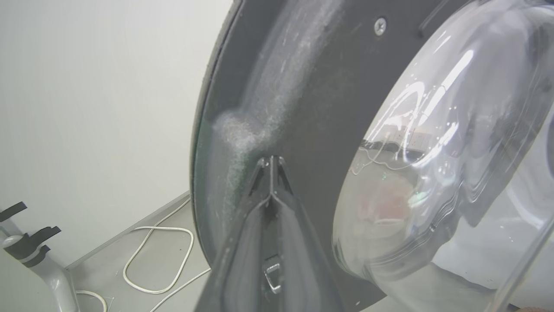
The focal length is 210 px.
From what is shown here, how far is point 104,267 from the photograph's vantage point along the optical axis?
725 millimetres

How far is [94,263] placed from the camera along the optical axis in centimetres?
74.4

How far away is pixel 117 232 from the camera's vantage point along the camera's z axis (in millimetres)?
806

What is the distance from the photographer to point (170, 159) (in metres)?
0.78

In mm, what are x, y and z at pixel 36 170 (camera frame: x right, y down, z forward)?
(-675, 54, 567)

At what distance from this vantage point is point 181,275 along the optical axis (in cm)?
66.8

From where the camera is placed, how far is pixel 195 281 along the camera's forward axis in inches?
25.35

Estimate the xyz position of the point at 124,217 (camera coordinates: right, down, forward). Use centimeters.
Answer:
(-57.5, 25.5, 79.7)

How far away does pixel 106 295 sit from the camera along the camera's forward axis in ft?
2.08

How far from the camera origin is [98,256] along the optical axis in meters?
0.77

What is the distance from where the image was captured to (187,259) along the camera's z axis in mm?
717

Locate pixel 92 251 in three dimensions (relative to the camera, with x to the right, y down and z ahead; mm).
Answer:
(-677, 372, 761)

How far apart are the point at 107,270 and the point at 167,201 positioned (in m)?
0.30
